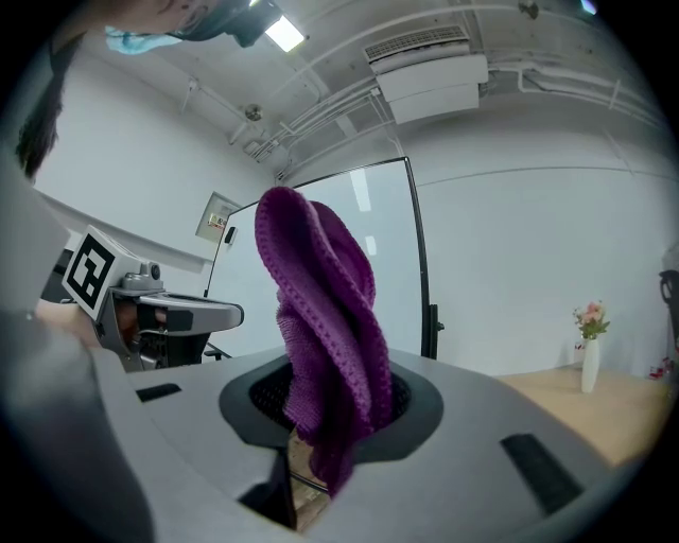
I'd like the distance from the camera to the spot at (318, 140). Measure in feet. The distance between the lens and the spot at (318, 140) is 5.8 feet.
Any idea how far the spot at (273, 168) is from the spot at (446, 186)? Measure in feet. distance from the spot at (273, 168) to the spot at (446, 186) is roughly 7.3 feet
I'd like the distance from the camera to the spot at (376, 127). Measure in feet. The range from the camera to the spot at (376, 127) is 4.8 feet.
I want to know how far the spot at (298, 239) is from the spot at (318, 140). Measure in feet. A straight line from the spot at (298, 239) to the spot at (318, 140) would be 7.8 feet long.
